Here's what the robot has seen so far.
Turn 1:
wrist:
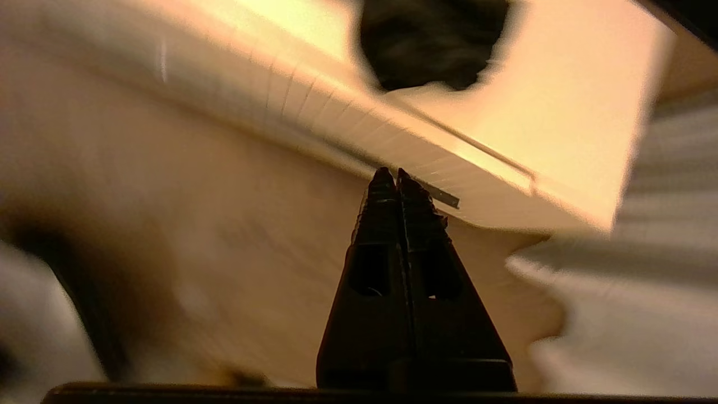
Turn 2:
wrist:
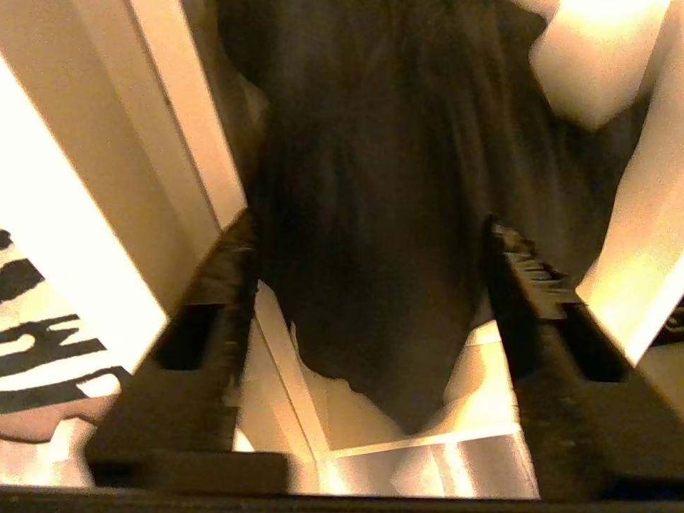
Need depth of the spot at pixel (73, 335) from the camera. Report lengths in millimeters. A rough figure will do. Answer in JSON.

{"result_mm": 712}

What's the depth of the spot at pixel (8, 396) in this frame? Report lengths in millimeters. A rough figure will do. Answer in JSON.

{"result_mm": 795}

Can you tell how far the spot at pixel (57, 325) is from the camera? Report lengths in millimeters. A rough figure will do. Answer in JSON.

{"result_mm": 691}

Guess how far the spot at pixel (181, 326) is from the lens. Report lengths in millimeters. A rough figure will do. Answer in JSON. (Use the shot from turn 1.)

{"result_mm": 689}

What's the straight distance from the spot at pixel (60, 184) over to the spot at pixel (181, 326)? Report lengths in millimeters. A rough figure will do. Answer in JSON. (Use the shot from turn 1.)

{"result_mm": 335}

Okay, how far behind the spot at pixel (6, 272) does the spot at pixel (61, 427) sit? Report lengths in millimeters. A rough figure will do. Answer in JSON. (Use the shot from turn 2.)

{"result_mm": 248}

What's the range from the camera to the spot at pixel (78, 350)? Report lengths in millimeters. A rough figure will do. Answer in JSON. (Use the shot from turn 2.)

{"result_mm": 736}

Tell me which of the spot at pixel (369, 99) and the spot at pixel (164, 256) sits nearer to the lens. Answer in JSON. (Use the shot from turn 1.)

{"result": "spot at pixel (369, 99)"}

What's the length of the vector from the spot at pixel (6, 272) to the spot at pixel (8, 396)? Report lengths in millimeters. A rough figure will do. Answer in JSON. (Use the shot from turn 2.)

{"result_mm": 331}

